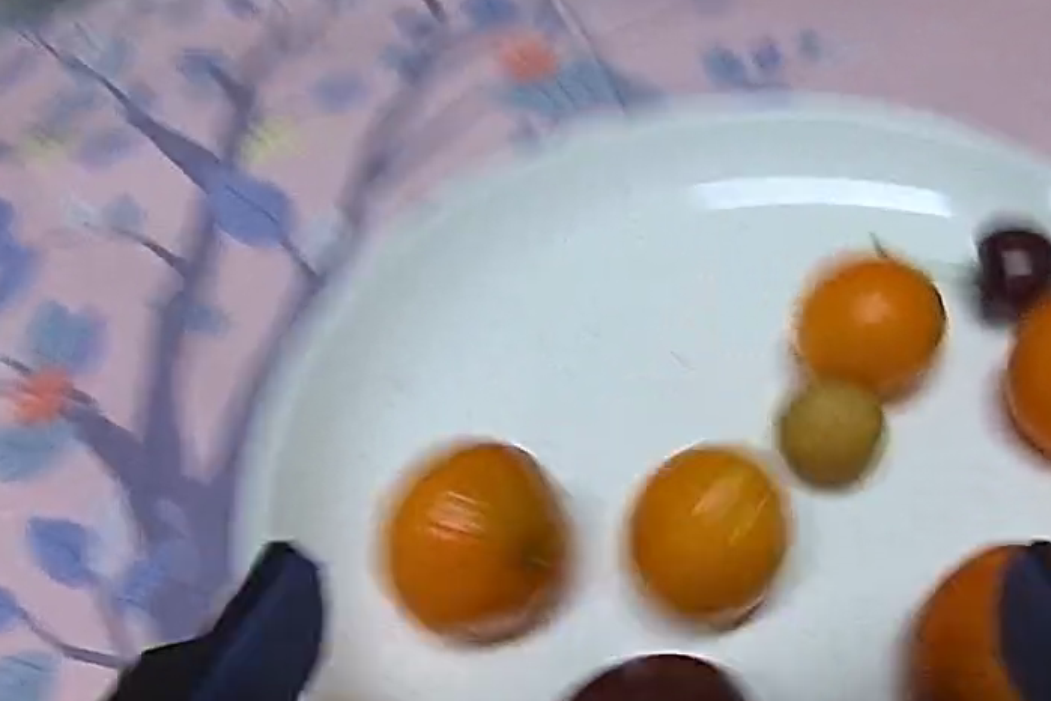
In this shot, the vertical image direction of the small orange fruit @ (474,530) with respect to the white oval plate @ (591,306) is down.
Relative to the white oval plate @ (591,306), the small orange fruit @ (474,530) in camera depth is closer.
